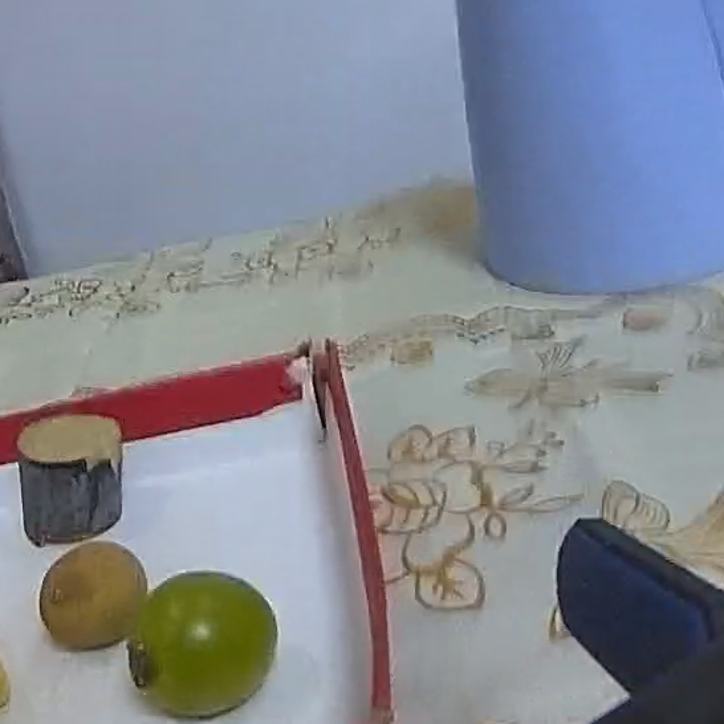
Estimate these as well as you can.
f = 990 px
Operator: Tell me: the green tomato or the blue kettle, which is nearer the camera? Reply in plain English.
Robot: Pretty sure it's the green tomato.
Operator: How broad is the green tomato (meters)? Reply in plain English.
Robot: My estimate is 0.03 m.
